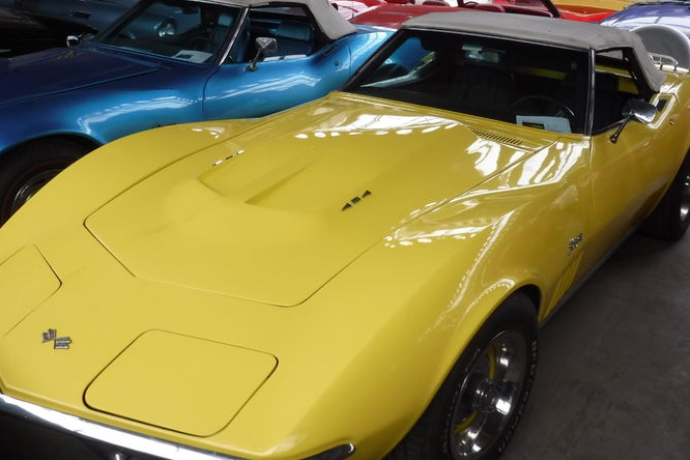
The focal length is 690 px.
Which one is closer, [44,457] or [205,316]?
[205,316]

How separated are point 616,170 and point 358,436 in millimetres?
1769

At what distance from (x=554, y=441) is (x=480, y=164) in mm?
1019

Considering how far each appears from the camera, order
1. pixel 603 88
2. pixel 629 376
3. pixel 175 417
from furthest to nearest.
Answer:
1. pixel 603 88
2. pixel 629 376
3. pixel 175 417

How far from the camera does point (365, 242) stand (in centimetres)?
202

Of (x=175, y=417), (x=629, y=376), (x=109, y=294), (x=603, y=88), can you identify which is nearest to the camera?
(x=175, y=417)

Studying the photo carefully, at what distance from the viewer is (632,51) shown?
3215 millimetres

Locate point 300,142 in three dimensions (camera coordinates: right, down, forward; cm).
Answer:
(-17, -35, 271)

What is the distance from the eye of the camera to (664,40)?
4765mm

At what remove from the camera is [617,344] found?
3.01 meters

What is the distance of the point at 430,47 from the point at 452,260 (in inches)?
63.2

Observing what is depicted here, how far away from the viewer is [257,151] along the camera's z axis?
2.64m

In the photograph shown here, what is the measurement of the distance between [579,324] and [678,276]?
87 centimetres

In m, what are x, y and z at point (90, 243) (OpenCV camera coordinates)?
(-0.79, 0.04, 2.17)

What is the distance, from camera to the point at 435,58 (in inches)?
126

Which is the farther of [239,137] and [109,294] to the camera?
[239,137]

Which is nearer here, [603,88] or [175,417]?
[175,417]

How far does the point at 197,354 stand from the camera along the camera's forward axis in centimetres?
170

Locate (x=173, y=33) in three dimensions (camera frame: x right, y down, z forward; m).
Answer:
(-1.13, -1.29, 4.54)

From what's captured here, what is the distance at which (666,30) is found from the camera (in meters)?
4.76

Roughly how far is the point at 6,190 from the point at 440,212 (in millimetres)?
2314

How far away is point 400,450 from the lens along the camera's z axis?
1.89 meters

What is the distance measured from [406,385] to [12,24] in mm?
5351
